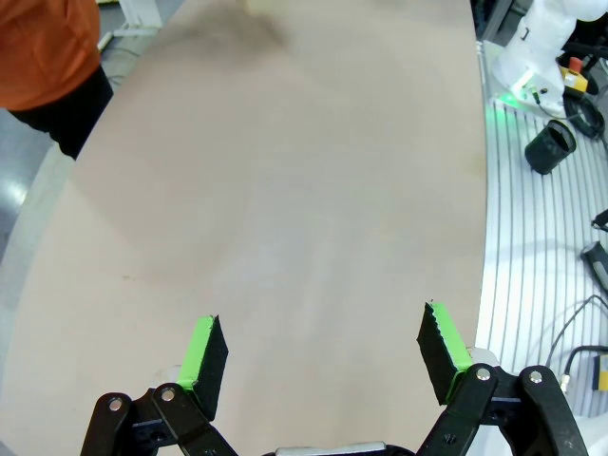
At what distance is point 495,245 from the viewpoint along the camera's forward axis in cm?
58.0

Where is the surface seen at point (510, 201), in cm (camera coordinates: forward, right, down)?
(61.4, 42.1, -6.4)

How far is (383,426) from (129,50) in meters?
2.137

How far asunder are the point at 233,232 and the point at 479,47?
2.822ft

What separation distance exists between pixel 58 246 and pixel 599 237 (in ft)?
3.465

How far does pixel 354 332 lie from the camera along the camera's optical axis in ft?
1.248

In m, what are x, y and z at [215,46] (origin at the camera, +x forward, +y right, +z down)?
(0.536, -0.157, -0.332)

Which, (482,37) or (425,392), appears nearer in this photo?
(425,392)

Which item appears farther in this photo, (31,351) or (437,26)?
(437,26)

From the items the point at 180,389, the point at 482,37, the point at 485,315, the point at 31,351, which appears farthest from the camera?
the point at 482,37

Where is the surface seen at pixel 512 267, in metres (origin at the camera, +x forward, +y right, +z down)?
(0.564, 0.392, 0.064)

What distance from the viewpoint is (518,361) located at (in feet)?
1.631

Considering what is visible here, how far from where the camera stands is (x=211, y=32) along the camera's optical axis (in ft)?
1.804

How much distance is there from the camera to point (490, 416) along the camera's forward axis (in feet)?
0.283

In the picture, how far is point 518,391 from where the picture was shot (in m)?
0.083

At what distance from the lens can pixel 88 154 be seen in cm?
45.7

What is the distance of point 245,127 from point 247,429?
1.294ft

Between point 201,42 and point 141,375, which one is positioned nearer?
point 141,375

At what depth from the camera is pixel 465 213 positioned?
17.16 inches

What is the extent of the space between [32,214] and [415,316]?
1.834 metres

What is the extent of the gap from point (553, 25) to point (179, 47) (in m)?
0.798

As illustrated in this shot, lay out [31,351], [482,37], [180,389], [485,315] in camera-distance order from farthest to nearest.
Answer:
[482,37] > [485,315] > [31,351] > [180,389]

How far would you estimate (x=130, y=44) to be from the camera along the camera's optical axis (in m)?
1.658
